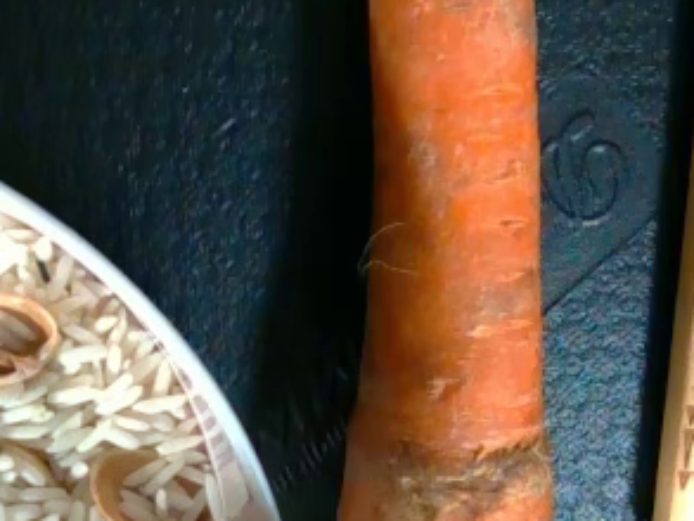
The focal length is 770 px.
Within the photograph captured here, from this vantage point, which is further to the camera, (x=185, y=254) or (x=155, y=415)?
(x=185, y=254)

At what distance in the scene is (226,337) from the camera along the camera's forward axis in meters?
0.121

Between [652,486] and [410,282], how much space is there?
6.6cm

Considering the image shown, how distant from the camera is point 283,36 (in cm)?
11.4

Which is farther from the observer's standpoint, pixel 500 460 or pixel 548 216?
pixel 548 216

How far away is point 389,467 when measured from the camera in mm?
103

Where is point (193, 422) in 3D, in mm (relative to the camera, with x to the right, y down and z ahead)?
(-20, 21, 96)

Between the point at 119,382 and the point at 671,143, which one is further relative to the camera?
the point at 671,143

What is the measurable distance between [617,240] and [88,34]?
0.285ft

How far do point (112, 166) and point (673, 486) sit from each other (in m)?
0.103

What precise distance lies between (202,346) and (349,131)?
40 mm

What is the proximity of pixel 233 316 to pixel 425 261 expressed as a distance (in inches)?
1.37

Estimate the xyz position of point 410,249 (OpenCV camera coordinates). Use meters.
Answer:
(0.008, -0.001, 0.102)

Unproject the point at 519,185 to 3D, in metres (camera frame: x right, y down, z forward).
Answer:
(0.022, -0.009, 0.102)

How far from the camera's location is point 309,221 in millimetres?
119

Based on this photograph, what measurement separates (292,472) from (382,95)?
6.2cm

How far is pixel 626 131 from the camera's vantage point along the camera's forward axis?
0.408 ft

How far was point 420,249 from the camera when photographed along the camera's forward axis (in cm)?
10.1

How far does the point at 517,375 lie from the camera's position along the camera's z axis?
0.102 meters

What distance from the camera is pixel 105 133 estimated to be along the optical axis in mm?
112

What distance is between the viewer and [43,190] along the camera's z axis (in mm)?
113
